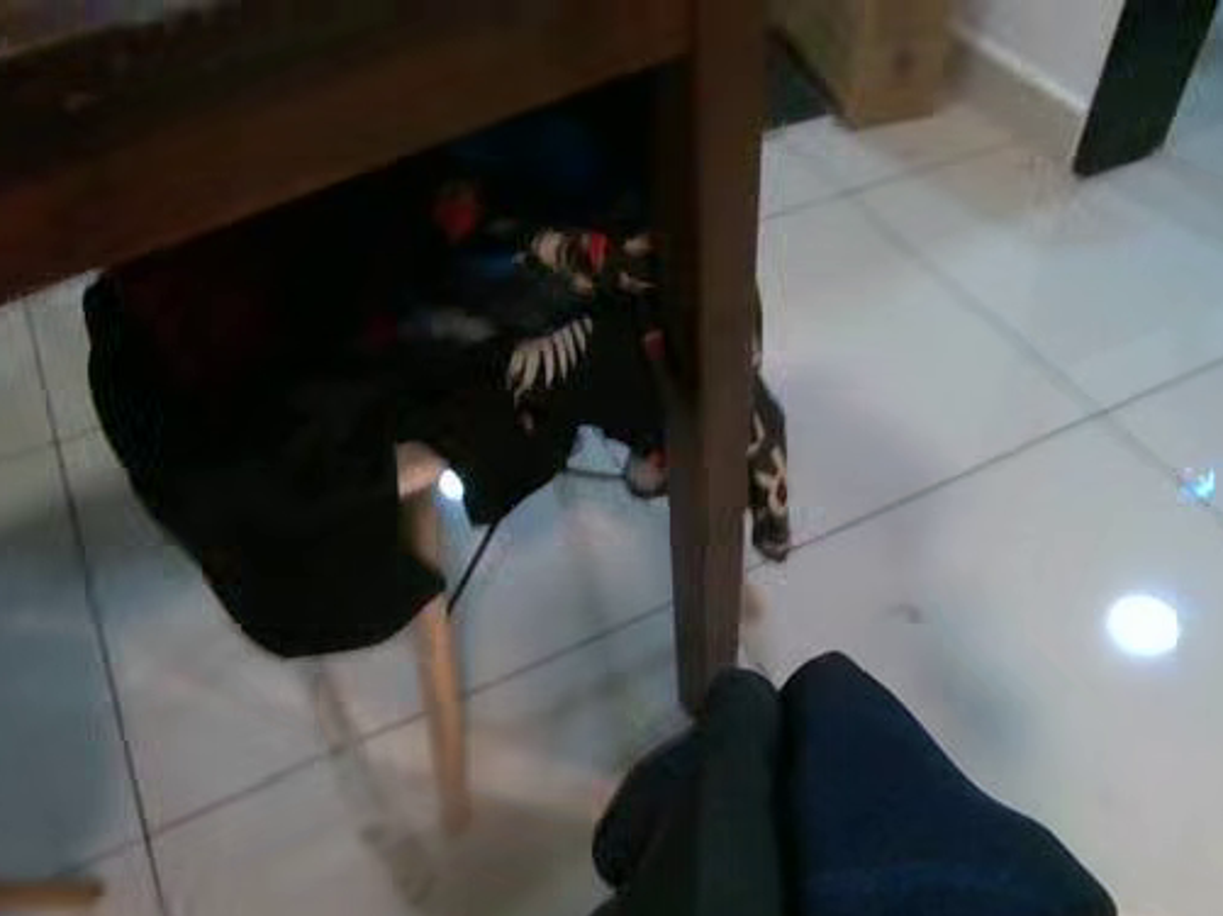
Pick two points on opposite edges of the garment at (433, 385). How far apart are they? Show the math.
Actual size ≈ 32.3 cm
Endpoints: (140, 493), (653, 305)
Apparent size = √((653 − 140)² + (493 − 305)²) = 546 px
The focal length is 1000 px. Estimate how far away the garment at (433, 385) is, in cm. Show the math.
Depth = focal length × actual size ÷ apparent size = 1000 × 32.3 ÷ 546 = 59.2 cm
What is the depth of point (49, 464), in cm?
105.8
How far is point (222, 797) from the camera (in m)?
0.86
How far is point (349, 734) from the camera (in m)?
0.90
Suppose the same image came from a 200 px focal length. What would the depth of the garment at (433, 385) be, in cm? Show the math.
Depth = focal length × actual size ÷ apparent size = 200 × 32.3 ÷ 546 = 11.8 cm
